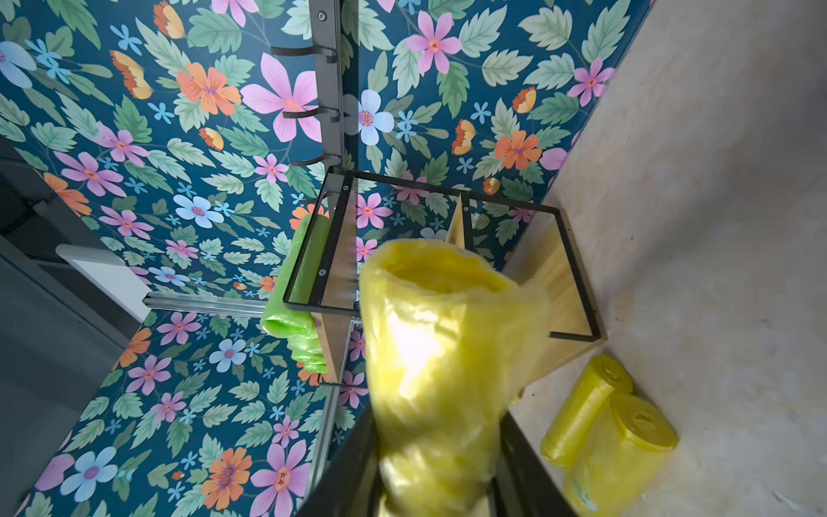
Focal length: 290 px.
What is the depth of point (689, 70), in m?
0.29
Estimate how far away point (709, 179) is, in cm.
25.7
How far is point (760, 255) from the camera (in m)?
0.21
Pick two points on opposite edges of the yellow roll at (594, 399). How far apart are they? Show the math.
Physical span ≈ 13.9 cm
Endpoints: (553, 463), (618, 363)
Apparent span = √((618 - 553)² + (463 - 363)²) = 119 px
